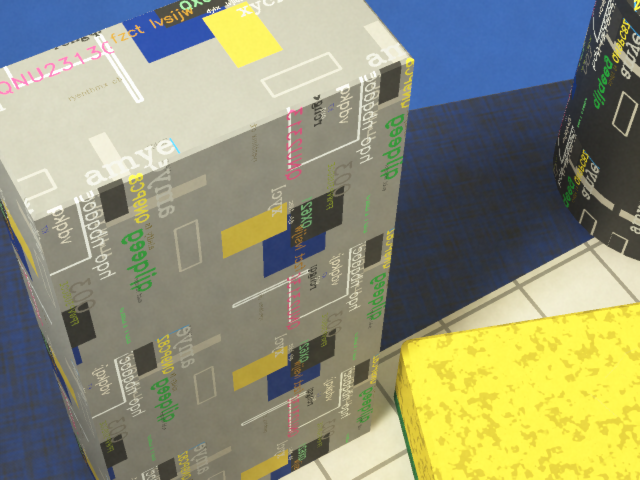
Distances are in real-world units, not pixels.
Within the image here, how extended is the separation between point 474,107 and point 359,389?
16.0 cm

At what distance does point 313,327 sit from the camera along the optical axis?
12.96 inches

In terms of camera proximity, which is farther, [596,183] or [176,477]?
[596,183]

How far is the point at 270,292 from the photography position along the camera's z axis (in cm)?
30.3

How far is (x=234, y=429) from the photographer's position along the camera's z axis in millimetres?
351

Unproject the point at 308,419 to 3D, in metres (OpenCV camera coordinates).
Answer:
(-0.004, 0.055, 0.373)

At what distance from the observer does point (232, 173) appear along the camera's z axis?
25.7cm

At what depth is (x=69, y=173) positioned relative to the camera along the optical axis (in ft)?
0.789

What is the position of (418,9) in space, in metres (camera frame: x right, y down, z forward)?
(0.128, -0.299, 1.586)

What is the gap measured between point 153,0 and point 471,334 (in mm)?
1272

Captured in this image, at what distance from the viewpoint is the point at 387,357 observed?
1.392ft

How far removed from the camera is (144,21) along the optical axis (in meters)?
0.265

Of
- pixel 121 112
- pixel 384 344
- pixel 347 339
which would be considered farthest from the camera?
pixel 384 344

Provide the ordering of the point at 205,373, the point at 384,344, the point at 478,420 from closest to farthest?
the point at 205,373 → the point at 478,420 → the point at 384,344

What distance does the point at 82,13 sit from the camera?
1.570 m

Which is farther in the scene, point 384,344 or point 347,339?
point 384,344

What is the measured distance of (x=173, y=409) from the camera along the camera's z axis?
322 mm

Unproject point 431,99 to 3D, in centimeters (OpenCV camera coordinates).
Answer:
(13.6, -17.2, 149.8)

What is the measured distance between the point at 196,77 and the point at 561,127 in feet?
0.755

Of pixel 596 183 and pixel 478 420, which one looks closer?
pixel 478 420

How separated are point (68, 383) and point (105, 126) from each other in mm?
101

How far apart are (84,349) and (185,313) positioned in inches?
1.01

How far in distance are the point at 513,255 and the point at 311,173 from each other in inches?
7.61
